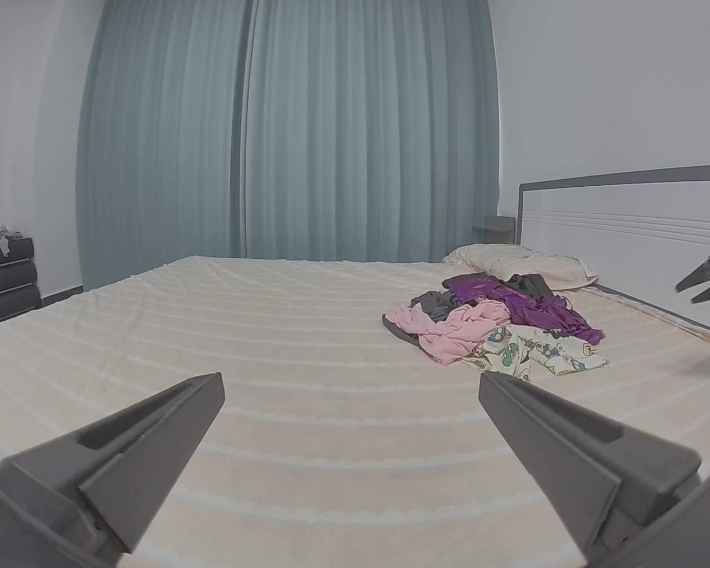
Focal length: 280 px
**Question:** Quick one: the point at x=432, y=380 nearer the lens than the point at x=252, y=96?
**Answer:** Yes.

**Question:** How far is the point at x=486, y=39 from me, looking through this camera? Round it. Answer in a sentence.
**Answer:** The camera is 1.4 metres from the point at x=486, y=39.

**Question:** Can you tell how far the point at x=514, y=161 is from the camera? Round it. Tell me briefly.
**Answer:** Estimated at 1.5 metres.

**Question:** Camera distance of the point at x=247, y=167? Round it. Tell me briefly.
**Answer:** Estimated at 1.6 metres.

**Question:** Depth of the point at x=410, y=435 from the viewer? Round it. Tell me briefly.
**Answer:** Maybe 0.4 metres.

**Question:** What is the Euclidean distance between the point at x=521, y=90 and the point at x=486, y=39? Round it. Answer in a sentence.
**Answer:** The distance is about 0.6 metres.

